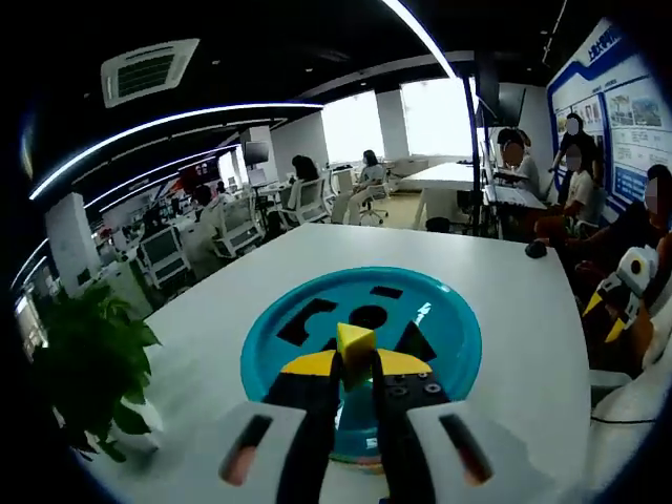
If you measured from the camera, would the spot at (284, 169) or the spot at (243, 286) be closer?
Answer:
the spot at (243, 286)
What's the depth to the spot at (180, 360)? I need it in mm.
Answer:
about 376 mm
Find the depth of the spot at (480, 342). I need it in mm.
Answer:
about 131 mm
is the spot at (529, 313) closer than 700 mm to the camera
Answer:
yes
